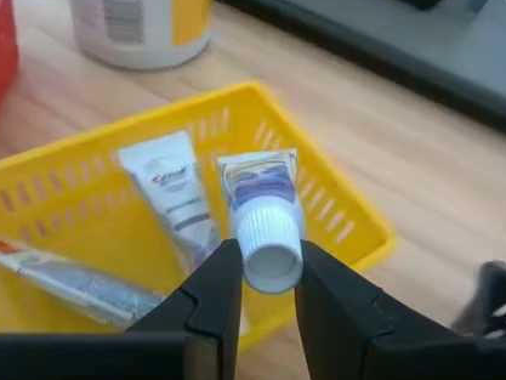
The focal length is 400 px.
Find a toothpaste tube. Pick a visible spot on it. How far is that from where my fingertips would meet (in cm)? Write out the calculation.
Where the fingertips would meet: at (275, 255), depth: about 10.9 cm
Toothpaste tube: at (260, 210), depth: about 10.4 cm
Forward = object depth - fingertip depth = 10.4 - 10.9 = -0.5 cm
Right of the fingertips: about -0.4 cm
Down from the fingertips: about -1.3 cm
Distance = sqrt(forward^2 + right^2 + down^2) = sqrt((-0.5)^2 + (-0.4)^2 + (-1.3)^2) = 1.4 cm
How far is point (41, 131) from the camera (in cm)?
24.7
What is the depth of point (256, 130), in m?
0.212
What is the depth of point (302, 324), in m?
0.094
